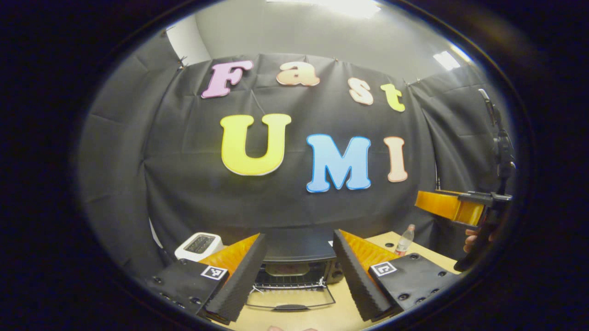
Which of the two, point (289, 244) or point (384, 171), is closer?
point (289, 244)

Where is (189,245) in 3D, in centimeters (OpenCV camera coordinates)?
(-39.2, 32.5, 37.1)

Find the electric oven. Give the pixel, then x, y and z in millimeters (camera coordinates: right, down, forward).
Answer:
(297, 258), at (8, 292, 348)

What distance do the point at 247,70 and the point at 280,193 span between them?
0.877 meters

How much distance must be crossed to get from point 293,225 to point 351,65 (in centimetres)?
127.5

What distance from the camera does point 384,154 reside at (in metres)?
0.765

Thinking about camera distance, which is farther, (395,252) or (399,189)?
(399,189)

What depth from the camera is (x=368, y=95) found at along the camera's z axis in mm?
774

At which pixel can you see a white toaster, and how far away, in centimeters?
(199, 245), 39.0 centimeters

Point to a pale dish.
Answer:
[281,268]

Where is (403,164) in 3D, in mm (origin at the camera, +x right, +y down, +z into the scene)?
(723, -34, 780)

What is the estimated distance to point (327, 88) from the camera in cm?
73.4

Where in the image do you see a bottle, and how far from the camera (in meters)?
[402, 240], 0.406 meters

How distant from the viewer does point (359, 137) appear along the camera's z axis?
741mm

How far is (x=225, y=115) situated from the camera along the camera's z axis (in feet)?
2.220

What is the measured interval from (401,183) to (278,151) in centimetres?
80.3

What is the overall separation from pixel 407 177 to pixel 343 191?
0.520m

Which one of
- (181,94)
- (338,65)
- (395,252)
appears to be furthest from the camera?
(338,65)

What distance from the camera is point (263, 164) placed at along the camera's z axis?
67.7cm

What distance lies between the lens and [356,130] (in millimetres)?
754

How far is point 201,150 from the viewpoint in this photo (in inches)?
25.27
